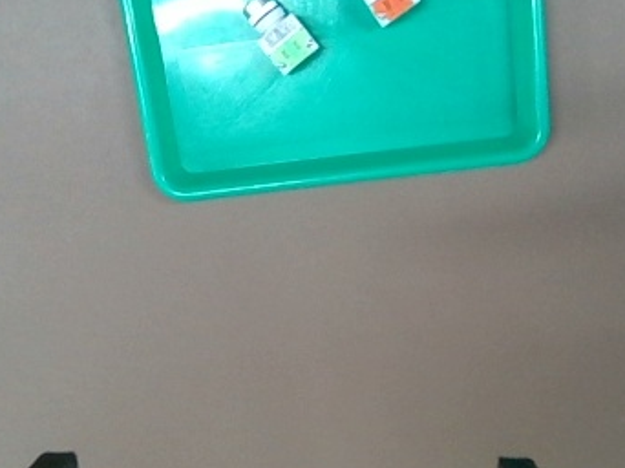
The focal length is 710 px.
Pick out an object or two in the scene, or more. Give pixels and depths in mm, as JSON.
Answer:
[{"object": "green tray", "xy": [492, 123], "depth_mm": 605}]

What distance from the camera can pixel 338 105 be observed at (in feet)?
2.002

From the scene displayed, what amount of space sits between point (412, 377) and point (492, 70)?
29.0 cm

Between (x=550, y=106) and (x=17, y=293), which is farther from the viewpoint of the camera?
(x=17, y=293)

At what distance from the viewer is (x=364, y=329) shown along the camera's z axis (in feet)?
2.161

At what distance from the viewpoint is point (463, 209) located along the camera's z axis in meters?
0.625

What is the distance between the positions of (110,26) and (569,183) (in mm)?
418

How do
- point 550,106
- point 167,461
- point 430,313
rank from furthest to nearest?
point 167,461
point 430,313
point 550,106

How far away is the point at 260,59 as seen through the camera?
60.4cm

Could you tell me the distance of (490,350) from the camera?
25.87 inches

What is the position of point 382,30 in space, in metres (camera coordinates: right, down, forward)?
(0.059, -0.171, 0.592)

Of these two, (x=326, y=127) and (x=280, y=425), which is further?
(x=280, y=425)

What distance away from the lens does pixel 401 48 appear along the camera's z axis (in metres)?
0.595

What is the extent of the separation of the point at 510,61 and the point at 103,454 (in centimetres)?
53.5

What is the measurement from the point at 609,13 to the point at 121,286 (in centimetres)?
48.9

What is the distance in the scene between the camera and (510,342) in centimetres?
65.4

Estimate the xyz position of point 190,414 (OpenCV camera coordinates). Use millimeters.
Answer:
(-117, 175, 691)

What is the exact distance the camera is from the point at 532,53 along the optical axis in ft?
1.858
